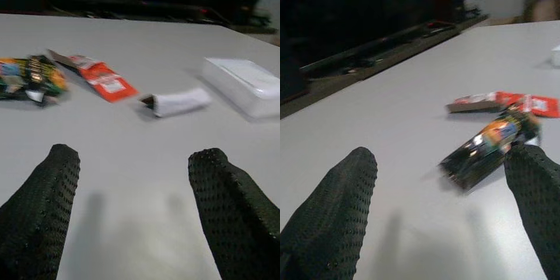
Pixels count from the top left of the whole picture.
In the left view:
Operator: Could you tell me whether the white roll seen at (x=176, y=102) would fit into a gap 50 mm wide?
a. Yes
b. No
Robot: a
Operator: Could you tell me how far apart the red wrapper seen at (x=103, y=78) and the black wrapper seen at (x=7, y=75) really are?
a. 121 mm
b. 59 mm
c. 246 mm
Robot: a
